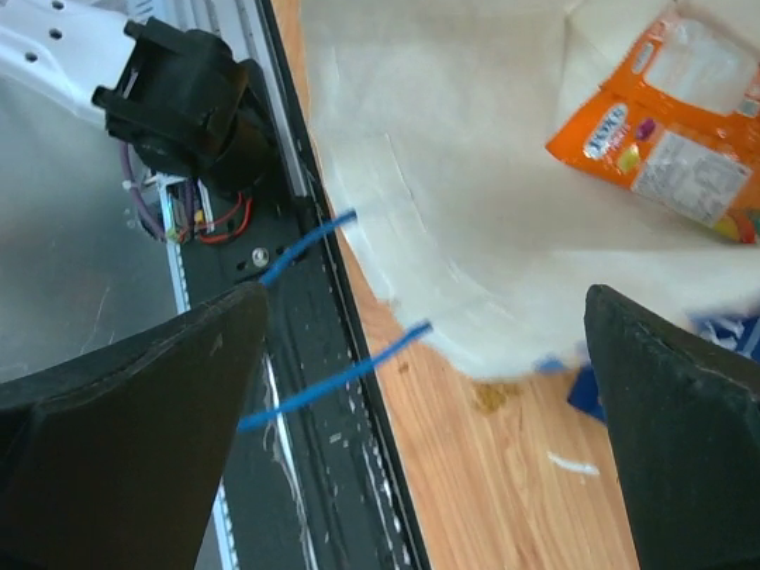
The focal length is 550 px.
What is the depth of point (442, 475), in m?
0.368
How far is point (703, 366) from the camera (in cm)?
8.9
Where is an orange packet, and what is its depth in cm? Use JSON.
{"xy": [680, 130], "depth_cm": 37.2}
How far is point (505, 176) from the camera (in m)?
0.383
